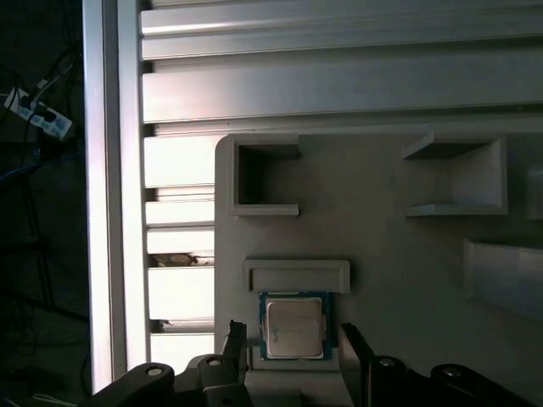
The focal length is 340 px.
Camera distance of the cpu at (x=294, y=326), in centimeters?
18 centimeters
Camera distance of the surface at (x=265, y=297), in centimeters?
18 centimeters
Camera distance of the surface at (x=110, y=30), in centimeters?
21 centimeters
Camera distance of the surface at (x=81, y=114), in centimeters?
108 centimeters
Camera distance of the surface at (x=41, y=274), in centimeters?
105 centimeters
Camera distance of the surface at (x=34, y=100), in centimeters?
106 centimeters
